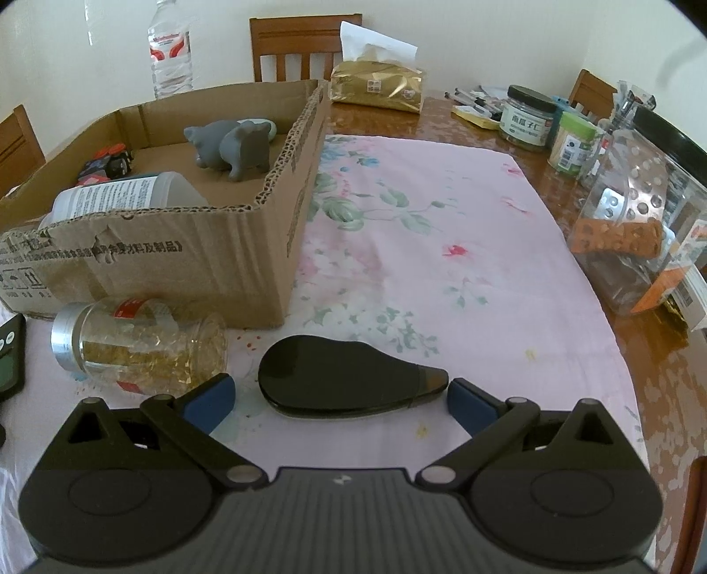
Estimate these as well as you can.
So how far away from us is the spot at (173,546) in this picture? ~34 millimeters.
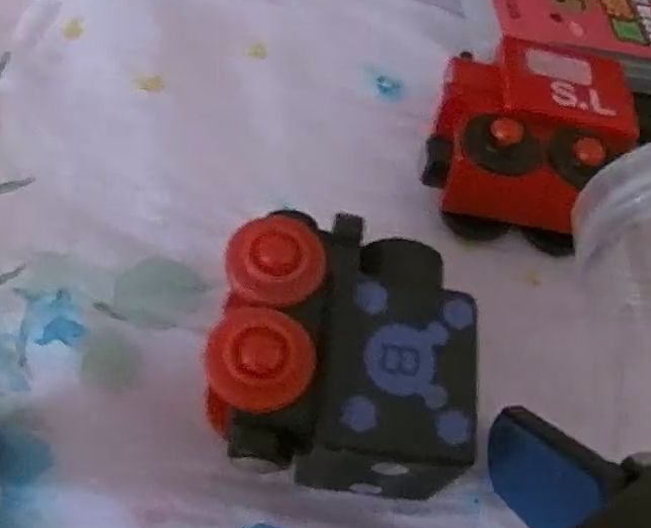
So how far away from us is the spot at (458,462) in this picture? ~128 millimeters.
